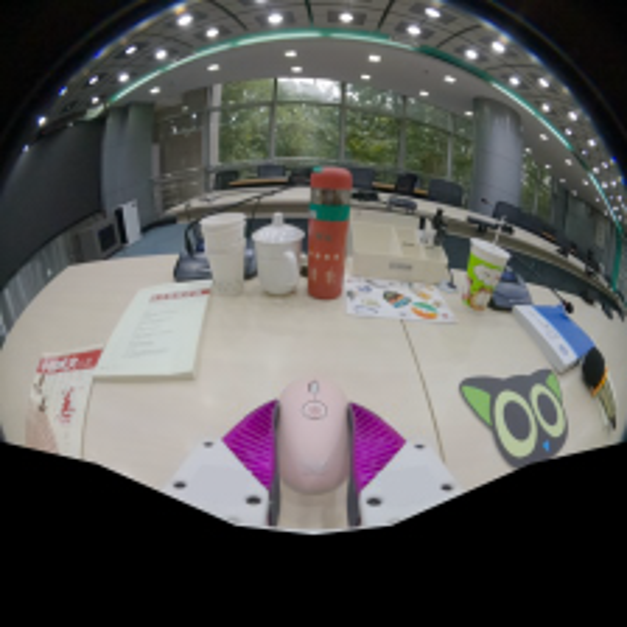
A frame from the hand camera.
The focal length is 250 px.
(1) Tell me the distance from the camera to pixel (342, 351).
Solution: 32.6 cm.
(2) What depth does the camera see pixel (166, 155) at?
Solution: 360.9 cm.
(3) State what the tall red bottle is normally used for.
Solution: It is normally used for carrying and drinking beverages.
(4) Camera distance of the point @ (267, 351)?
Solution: 32.0 cm.
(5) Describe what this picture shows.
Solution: A wide, fisheye view of a meeting room shows a gripper at a pale table set with various objects, including cups, papers and a bottle, with large windows and trees beyond.
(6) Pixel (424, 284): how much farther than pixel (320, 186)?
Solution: 17.0 cm.
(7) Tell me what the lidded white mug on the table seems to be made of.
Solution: It looks like it is made of glazed ceramic.
